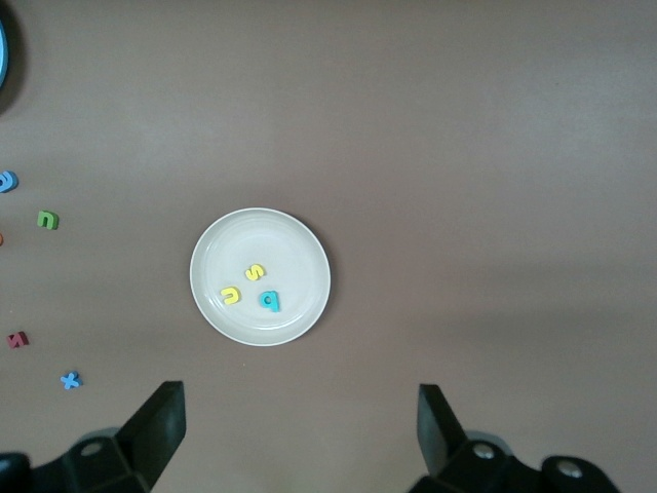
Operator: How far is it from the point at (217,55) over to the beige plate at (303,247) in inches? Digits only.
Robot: 11.2
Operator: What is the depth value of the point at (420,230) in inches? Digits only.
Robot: 21.8
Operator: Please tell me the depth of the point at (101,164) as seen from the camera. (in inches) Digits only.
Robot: 22.3
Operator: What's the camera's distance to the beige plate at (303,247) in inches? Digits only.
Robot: 22.0
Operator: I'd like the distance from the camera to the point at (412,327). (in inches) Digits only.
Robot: 22.7
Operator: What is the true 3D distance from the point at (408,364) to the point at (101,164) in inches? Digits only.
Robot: 20.9
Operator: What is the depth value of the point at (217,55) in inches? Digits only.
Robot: 21.0
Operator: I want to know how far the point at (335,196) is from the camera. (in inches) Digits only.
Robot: 21.8
